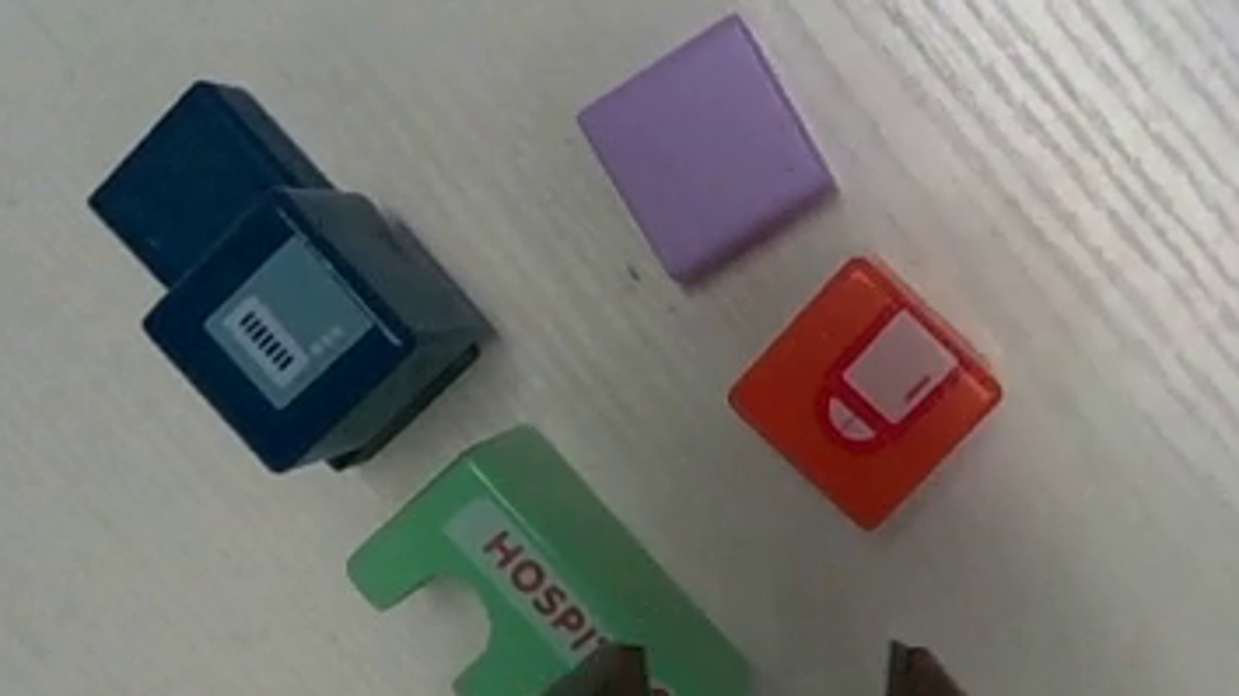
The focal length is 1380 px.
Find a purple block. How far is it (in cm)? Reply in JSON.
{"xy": [701, 141], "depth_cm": 21.0}
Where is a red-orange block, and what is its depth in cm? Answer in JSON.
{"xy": [866, 393], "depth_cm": 20.0}
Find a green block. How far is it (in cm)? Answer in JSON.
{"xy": [509, 522], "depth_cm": 20.9}
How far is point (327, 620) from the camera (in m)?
0.248
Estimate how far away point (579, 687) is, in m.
0.129
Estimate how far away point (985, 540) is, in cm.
23.4
